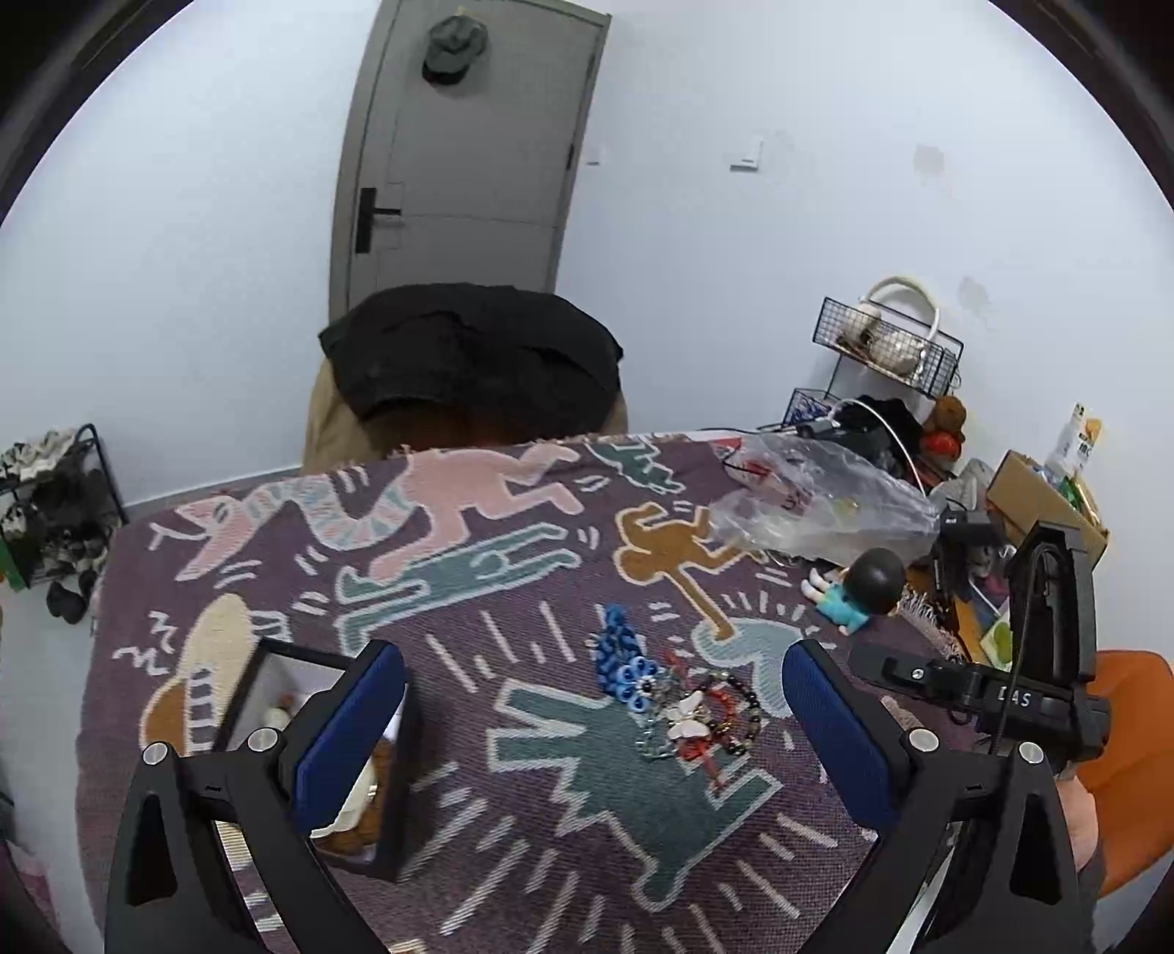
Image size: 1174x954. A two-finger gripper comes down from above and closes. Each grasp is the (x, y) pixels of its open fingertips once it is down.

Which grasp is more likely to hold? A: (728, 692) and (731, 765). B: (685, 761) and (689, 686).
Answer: B

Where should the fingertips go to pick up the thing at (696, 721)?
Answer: [[685, 773], [696, 677]]

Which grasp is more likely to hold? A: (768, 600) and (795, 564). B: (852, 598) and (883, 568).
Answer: B

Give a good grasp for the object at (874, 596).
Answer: [[836, 570], [903, 597]]

